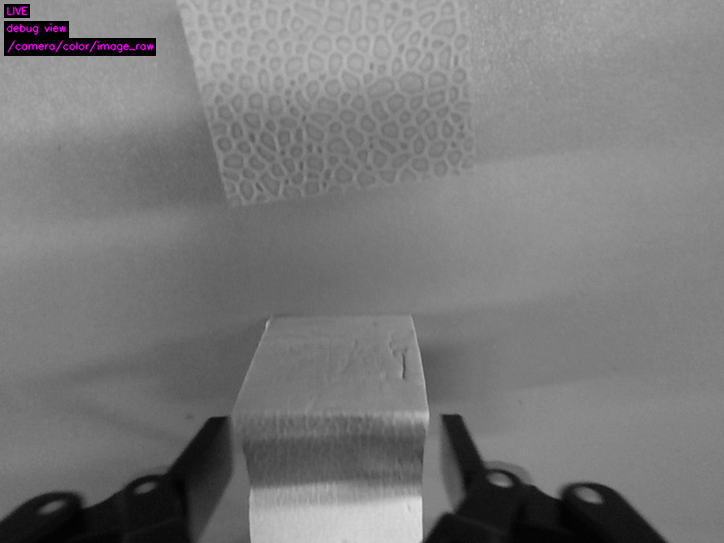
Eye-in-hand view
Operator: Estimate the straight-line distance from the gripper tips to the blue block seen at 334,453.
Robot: 33 millimetres
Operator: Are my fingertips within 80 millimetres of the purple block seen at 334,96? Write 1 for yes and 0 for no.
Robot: 0
